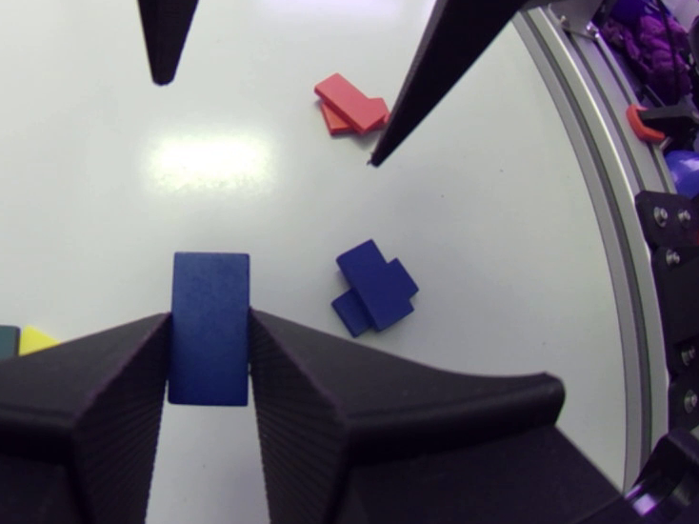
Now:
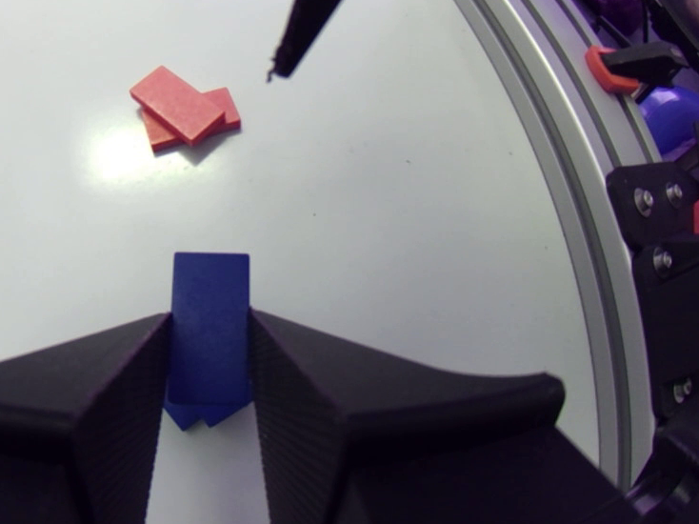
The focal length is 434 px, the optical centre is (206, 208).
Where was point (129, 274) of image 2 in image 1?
[311, 222]
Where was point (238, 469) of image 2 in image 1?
hidden
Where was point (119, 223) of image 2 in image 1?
[303, 183]
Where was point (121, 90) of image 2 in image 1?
[297, 87]
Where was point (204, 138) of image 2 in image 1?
[363, 133]
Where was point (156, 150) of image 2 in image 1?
[330, 135]
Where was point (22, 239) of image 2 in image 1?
[220, 185]
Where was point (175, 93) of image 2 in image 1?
[346, 96]
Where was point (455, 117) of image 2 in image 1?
[531, 147]
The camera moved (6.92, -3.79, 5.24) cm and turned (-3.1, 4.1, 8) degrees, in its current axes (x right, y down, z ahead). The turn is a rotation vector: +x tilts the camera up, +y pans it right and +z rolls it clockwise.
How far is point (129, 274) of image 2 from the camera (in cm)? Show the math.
Match in image 1: (311, 222)
Lens distortion: small
Without the rotation = (311, 222) rotated by (3.1, -4.1, -8) degrees = (278, 186)
Disparity in x = 278 - 129 = 149 px
Pixels from centre = 278 - 206 = 72 px
Depth = (focal length × move right - pixels from centre × move ahead) / disparity = (434 × 6.92 - 72 × 5.24) / 149 = (3003.28 - 377.28) / 149 = 2626 / 149 = 17.6 cm
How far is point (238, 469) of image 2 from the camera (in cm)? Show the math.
Match in image 1: hidden, so can't triangulate
Estimated depth ≈ 13.8 cm
